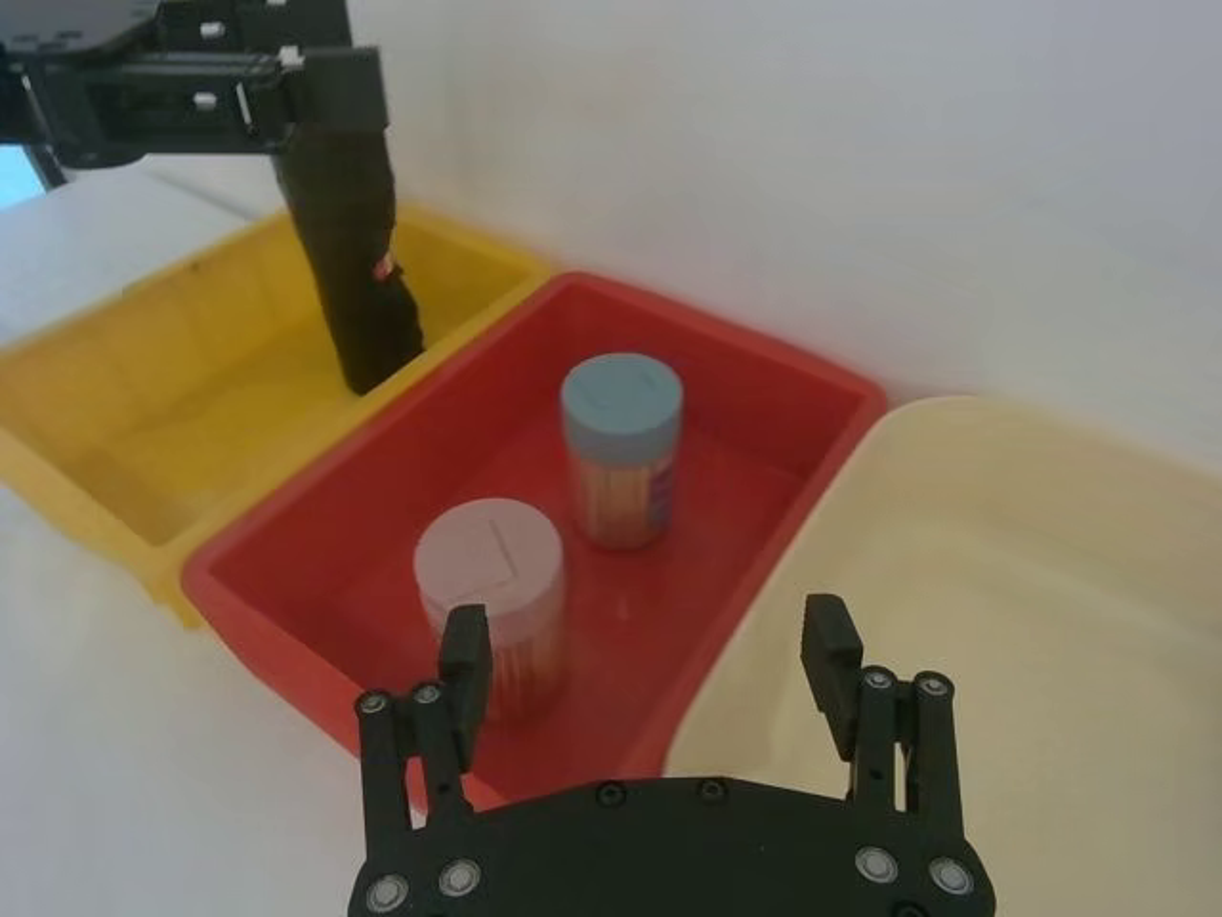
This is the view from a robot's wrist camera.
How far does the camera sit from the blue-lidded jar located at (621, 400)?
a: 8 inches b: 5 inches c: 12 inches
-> c
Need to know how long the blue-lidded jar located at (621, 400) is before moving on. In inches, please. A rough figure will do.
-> 3 inches
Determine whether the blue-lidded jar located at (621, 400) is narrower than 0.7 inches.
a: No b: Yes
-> a
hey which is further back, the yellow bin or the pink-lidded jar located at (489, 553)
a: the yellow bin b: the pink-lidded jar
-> a
